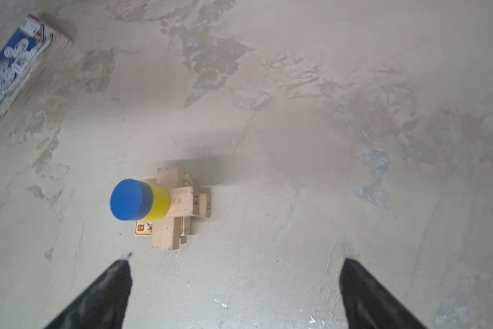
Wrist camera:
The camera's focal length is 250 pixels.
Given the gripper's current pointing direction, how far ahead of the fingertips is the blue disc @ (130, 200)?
The blue disc @ (130, 200): 9.5 cm.
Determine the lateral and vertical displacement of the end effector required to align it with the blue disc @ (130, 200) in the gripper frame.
Shift 8.1 cm left and 4.5 cm down.
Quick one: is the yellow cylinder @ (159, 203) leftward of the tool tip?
Yes
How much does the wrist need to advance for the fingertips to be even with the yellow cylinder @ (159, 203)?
About 11.0 cm, forward only.
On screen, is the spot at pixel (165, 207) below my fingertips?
No.
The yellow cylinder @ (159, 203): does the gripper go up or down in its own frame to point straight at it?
Shift down.
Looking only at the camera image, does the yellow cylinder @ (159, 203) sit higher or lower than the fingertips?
In the camera image, the yellow cylinder @ (159, 203) appears higher than the fingertips.
